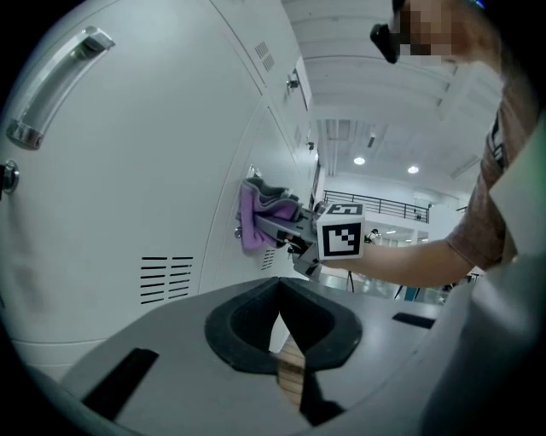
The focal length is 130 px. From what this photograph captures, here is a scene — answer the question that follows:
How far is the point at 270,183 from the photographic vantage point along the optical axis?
31.3 cm

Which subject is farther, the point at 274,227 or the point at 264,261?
the point at 264,261

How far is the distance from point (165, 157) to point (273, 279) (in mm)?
157

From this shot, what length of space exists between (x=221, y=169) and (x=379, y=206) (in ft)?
24.285

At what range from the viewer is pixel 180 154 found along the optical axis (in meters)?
0.114

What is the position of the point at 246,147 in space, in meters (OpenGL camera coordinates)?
(-0.049, 0.124, -0.209)

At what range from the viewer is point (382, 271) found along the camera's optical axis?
190 mm

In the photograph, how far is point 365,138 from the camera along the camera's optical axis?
3.713 m

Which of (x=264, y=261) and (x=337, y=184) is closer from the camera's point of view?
(x=264, y=261)

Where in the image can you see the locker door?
[127, 212]

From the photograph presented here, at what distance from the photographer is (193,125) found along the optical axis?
0.380 ft

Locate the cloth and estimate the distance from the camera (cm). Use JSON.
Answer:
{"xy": [251, 218], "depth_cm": 23.6}

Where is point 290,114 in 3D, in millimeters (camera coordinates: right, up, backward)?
(49, 323, -339)

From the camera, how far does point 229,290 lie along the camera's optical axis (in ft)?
0.264

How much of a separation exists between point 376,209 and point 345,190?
72.94 inches

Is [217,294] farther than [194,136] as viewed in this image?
No

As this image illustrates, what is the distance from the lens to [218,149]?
6.25 inches

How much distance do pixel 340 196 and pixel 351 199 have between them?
588mm

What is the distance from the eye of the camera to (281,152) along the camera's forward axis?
0.336 metres
